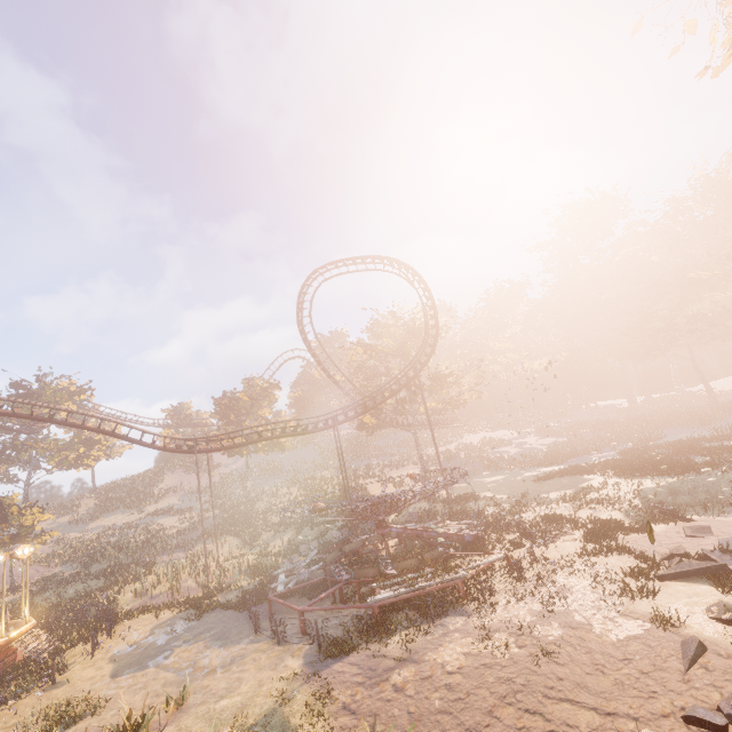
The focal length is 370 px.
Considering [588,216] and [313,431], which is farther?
[588,216]

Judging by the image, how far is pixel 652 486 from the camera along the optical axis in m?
20.8

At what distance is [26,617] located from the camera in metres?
18.4

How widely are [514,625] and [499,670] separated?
7.23 ft

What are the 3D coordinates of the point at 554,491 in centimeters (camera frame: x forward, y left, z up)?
(2719, -1398, -930)

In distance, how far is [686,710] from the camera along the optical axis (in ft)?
22.7

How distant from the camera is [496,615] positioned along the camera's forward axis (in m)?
11.5

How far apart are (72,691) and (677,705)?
18.3 metres

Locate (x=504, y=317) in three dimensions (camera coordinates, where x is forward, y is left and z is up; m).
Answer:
(67.44, -25.61, 8.96)

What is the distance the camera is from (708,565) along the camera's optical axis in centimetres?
1141

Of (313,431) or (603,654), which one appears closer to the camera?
(603,654)

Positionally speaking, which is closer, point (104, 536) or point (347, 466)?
point (104, 536)

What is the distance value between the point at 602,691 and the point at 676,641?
9.10 feet

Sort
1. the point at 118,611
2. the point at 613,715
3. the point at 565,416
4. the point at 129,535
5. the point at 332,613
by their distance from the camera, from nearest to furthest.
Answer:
the point at 613,715 < the point at 332,613 < the point at 118,611 < the point at 129,535 < the point at 565,416

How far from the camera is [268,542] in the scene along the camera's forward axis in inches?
1171

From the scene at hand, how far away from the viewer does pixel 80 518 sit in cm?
4784

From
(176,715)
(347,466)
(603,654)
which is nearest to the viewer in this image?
(603,654)

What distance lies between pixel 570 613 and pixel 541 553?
18.4ft

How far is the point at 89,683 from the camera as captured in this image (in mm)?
13461

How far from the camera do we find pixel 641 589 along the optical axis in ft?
38.6

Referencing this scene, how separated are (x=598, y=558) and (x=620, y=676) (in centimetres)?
667

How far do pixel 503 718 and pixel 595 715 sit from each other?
1.80 metres

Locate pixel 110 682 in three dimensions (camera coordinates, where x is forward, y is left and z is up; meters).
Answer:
(13.20, 9.22, -11.40)
